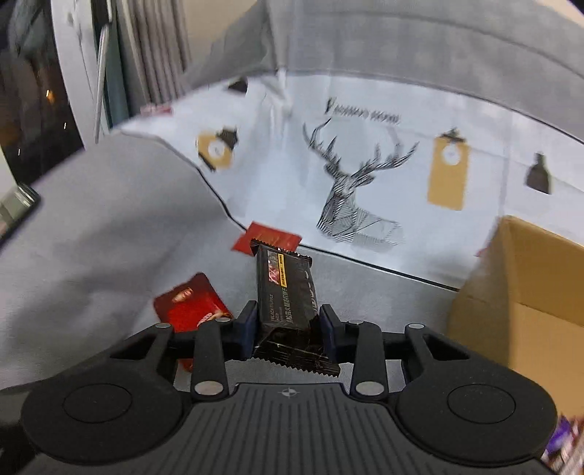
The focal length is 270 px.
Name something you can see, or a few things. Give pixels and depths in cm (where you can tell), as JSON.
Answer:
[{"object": "black snack bar", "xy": [287, 292], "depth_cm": 13.8}, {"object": "open cardboard box", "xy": [529, 292]}]

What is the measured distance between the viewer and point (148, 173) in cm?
27.5

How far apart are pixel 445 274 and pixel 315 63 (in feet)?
1.394

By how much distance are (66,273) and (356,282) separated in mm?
318

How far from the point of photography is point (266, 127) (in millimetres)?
439

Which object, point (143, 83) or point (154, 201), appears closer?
point (154, 201)

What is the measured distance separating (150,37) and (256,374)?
36.25 inches

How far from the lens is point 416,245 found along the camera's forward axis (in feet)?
1.144

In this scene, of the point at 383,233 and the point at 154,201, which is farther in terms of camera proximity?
the point at 383,233

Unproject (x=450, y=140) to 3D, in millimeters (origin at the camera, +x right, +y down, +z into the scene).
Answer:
(261, -171, 365)

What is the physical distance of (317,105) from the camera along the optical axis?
0.440m

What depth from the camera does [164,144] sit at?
299 millimetres

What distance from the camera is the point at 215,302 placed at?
29.4cm

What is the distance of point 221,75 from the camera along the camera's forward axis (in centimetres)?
52.7

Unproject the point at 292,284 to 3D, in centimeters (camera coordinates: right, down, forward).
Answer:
(0.1, 2.1, 14.5)

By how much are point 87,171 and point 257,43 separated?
1.398ft

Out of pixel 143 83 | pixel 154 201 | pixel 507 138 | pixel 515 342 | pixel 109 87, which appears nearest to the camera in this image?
pixel 515 342

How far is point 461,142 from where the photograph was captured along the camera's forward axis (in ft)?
1.178
